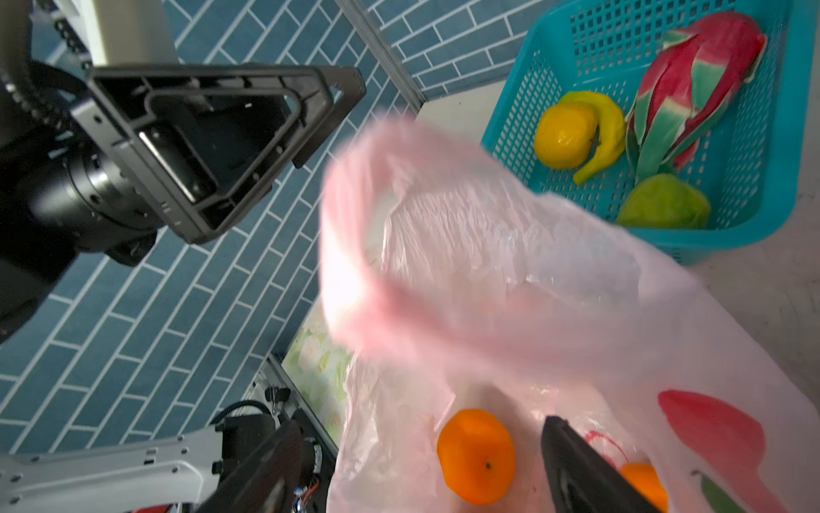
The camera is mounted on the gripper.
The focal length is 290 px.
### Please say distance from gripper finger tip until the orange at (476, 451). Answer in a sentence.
The gap from the gripper tips to the orange at (476, 451) is around 213 mm.

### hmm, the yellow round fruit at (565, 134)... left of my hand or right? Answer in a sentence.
To reach the yellow round fruit at (565, 134), the hand has to go right.

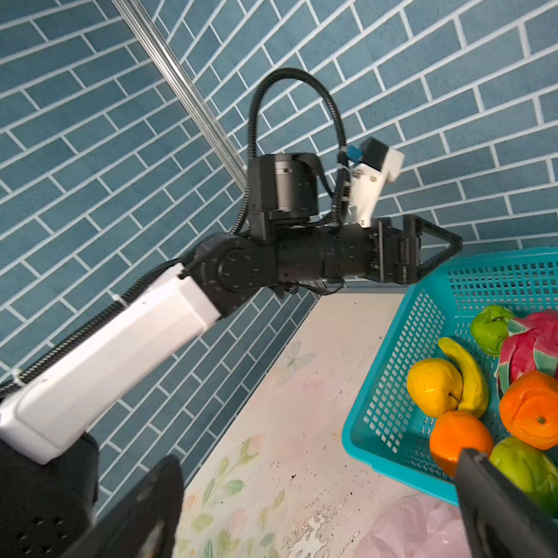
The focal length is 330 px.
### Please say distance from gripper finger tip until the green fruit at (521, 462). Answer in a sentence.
The gap from the gripper tips to the green fruit at (521, 462) is around 345 mm.

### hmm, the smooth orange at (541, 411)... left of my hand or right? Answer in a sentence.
To reach the smooth orange at (541, 411), the hand has to go right.

